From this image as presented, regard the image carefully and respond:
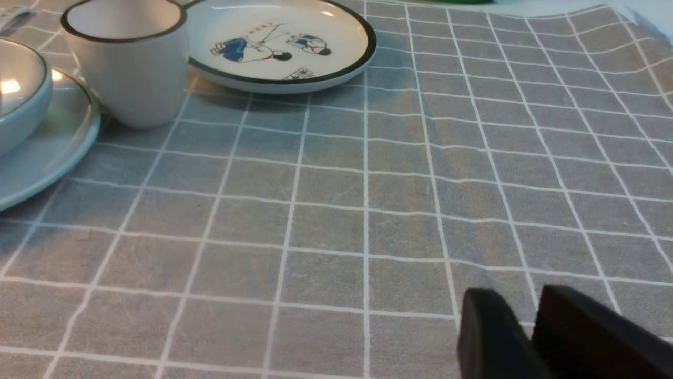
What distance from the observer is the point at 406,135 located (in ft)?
1.260

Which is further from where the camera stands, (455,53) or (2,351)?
(455,53)

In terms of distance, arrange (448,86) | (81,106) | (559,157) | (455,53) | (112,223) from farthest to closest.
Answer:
(455,53), (448,86), (559,157), (81,106), (112,223)

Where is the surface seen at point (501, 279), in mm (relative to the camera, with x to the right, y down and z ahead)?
(93, 48, 286)

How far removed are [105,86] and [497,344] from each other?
0.309m

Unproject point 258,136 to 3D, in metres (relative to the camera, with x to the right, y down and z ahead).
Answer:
(-0.066, -0.047, 0.363)

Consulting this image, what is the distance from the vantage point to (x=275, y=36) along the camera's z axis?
0.472 meters

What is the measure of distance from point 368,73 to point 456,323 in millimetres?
267

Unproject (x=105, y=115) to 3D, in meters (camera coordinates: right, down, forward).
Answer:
(-0.181, -0.063, 0.361)

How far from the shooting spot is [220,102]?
0.390 metres

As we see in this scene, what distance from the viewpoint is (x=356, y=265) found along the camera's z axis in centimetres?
28.3

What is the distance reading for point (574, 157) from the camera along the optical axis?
384 mm

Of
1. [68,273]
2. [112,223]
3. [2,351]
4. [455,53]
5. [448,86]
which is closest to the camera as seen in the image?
[2,351]

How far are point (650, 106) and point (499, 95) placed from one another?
149mm

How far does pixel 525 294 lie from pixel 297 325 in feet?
0.439

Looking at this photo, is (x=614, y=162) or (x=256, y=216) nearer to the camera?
(x=256, y=216)

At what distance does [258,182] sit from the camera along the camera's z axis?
32.6 centimetres

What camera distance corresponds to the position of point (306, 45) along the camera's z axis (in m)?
0.465

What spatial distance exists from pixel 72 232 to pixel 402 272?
194 millimetres

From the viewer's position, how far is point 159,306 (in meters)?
0.250

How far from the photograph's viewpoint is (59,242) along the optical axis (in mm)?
273

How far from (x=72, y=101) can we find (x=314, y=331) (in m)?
0.243

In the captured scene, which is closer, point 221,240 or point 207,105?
point 221,240
